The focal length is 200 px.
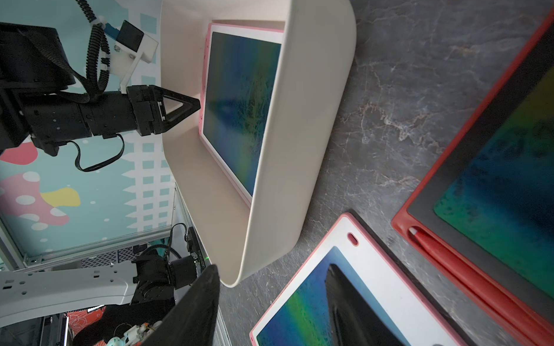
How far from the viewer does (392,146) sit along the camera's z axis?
135mm

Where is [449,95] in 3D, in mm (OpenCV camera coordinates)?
(95, -40, 110)

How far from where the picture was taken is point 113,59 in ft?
0.894

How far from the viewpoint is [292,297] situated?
23.0 centimetres

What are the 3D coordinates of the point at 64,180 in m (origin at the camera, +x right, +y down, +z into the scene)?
(-0.569, 0.019, 0.517)

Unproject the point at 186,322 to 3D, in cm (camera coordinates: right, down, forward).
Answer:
(-2.9, 4.4, 6.4)

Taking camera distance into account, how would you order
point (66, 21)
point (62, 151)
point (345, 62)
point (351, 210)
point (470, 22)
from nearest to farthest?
1. point (470, 22)
2. point (345, 62)
3. point (351, 210)
4. point (66, 21)
5. point (62, 151)

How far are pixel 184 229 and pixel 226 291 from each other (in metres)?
0.288

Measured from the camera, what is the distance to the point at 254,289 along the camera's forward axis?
301mm

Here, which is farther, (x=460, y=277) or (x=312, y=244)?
(x=312, y=244)

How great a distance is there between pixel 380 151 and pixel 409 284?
8.4cm

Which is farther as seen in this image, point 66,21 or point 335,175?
point 66,21

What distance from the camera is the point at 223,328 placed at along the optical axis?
1.380 feet

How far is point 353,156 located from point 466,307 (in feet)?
0.341

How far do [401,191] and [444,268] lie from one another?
4.6 cm

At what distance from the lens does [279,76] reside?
104 mm

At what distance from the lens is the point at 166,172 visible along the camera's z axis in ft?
2.170

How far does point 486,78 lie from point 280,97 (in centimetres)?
10.3

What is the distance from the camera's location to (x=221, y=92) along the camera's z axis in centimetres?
32.0

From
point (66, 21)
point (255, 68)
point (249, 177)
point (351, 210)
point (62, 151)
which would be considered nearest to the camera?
point (351, 210)

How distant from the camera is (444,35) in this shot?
0.360 feet

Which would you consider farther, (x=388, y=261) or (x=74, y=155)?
(x=74, y=155)

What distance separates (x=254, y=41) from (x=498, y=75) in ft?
0.722
